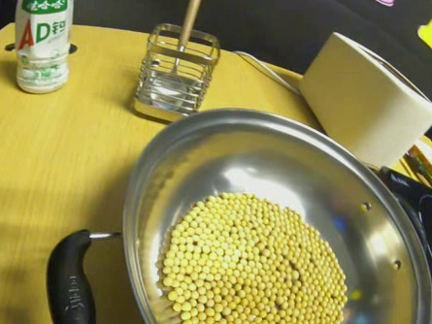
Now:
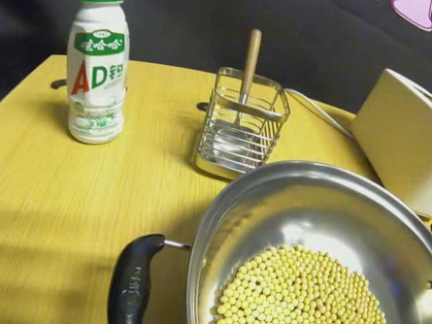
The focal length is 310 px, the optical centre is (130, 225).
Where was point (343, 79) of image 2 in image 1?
[292, 42]
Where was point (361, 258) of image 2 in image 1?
[307, 202]
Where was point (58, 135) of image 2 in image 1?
[7, 88]
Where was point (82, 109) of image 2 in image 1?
[27, 61]
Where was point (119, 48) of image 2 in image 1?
[62, 8]
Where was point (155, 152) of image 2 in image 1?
[97, 99]
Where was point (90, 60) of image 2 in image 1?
[35, 18]
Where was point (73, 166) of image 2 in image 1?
[18, 114]
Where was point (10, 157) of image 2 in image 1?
out of view
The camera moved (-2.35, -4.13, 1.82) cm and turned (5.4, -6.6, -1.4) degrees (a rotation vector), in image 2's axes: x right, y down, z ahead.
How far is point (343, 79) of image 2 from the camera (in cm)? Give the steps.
Match in image 1: (292, 42)
Lens distortion: too large to triangulate
Estimated depth ≈ 52.0 cm
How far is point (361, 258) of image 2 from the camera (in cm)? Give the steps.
Match in image 1: (307, 202)
Lens distortion: too large to triangulate
Estimated depth ≈ 24.9 cm
